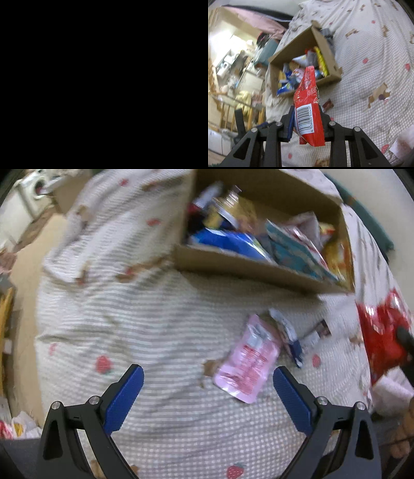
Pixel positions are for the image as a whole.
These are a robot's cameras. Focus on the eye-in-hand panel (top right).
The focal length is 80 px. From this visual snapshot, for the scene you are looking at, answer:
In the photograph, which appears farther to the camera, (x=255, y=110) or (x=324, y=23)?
(x=255, y=110)

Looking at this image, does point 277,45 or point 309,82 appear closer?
point 309,82

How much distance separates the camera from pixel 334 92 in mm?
251

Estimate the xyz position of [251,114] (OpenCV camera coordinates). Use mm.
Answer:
(-1199, 623, 1297)

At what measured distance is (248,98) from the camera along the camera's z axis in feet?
5.789

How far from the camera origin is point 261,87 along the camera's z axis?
97.56 inches

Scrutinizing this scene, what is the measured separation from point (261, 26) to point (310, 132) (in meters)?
1.324

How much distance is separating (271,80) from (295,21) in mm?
1072

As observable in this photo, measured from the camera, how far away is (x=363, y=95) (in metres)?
0.187

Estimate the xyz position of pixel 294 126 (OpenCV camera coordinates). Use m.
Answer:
(-0.019, 0.050, 0.088)

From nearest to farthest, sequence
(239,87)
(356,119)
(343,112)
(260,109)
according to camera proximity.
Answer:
(356,119) < (343,112) < (260,109) < (239,87)

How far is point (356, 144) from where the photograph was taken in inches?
1.83

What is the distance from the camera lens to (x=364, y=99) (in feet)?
0.598

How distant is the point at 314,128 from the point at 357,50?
11.33 inches

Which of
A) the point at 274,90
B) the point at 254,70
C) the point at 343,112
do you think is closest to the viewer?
the point at 343,112

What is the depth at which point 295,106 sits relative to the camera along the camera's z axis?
99 mm

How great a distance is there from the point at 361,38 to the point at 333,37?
0.153 metres

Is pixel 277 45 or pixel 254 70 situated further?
pixel 254 70

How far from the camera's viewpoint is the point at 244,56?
2281 millimetres

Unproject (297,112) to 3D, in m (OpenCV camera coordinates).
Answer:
(-0.015, 0.033, 0.089)

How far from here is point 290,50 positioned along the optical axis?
1.091 feet

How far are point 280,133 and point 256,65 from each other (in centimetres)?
67.8

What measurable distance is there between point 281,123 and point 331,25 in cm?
54.2
